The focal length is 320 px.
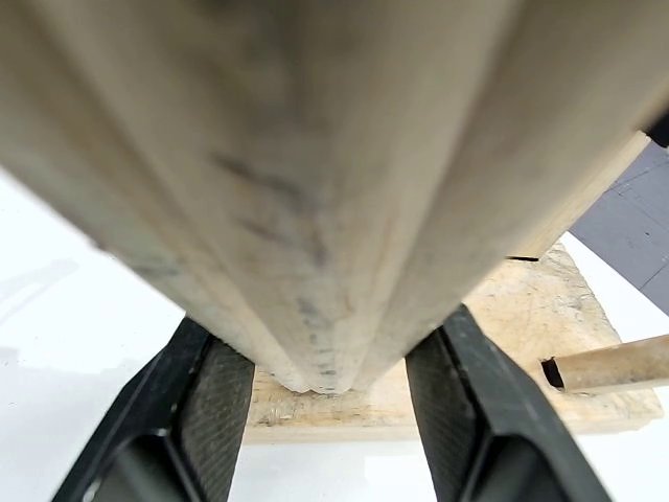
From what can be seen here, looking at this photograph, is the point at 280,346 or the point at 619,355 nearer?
the point at 280,346

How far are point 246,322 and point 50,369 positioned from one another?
0.139 metres

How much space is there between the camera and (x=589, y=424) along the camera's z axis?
15.0 centimetres

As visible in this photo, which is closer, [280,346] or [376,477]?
[280,346]

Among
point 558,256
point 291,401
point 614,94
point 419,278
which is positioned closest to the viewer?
point 614,94

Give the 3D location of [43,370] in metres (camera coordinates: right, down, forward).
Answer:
(-0.128, 0.044, 0.140)

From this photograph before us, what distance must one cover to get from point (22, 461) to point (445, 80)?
184mm

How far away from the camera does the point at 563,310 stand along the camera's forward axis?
18.2cm

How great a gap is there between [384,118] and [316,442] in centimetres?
12.8

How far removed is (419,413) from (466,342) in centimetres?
2.3

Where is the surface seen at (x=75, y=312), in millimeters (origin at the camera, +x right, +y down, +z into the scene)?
(-125, 20, 156)

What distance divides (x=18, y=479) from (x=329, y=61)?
17.7cm

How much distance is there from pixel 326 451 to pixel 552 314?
0.145 metres

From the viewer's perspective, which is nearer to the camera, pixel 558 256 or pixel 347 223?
pixel 347 223

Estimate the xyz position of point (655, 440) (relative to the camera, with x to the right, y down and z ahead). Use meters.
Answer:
(0.169, 0.088, 0.161)

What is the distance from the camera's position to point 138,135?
0.111 ft

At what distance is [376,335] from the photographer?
6.7 centimetres

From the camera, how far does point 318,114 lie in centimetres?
3.2

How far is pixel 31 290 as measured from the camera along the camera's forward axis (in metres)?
0.159

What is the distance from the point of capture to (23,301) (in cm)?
15.5

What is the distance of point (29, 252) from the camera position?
0.555 feet

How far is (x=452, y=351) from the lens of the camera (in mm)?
63

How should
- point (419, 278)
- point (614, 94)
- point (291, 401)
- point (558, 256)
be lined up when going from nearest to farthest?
point (614, 94) < point (419, 278) < point (291, 401) < point (558, 256)
